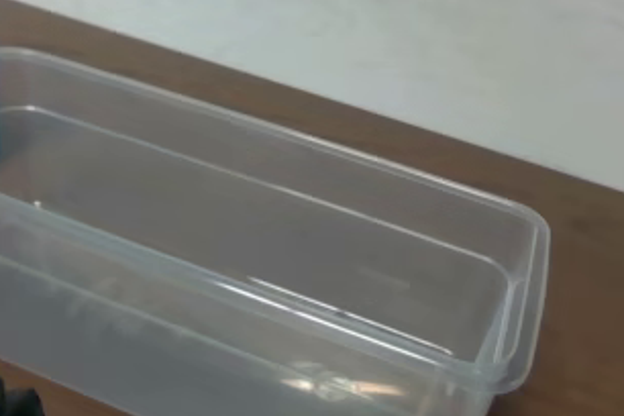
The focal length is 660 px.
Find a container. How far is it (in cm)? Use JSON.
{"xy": [180, 215], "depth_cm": 38.4}
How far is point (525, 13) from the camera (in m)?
0.557
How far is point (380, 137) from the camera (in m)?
0.598
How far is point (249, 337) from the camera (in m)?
0.244
